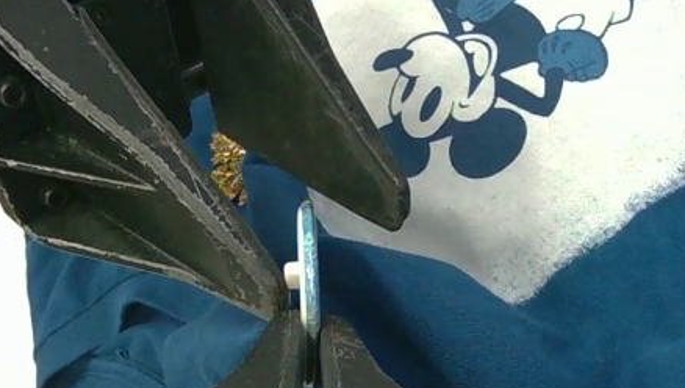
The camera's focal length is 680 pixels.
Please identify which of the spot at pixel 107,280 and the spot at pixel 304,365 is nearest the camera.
the spot at pixel 304,365
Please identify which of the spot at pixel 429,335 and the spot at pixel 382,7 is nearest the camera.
the spot at pixel 429,335
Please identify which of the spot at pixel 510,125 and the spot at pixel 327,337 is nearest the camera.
the spot at pixel 327,337
